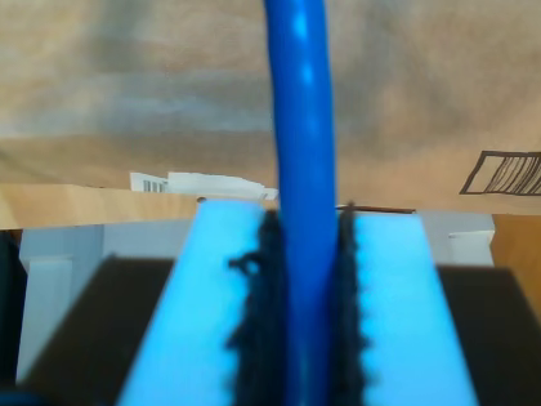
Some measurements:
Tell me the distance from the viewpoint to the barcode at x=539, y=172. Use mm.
Roughly 385 millimetres from the viewpoint.
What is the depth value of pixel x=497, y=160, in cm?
Its depth is about 37.9 centimetres.
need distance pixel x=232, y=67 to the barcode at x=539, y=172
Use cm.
Straight line: 16.1 centimetres.
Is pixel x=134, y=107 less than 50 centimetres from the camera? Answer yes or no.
yes
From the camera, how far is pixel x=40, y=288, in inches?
Approximately 68.2 inches.
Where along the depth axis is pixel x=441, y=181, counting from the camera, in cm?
Its depth is about 38.9 centimetres.
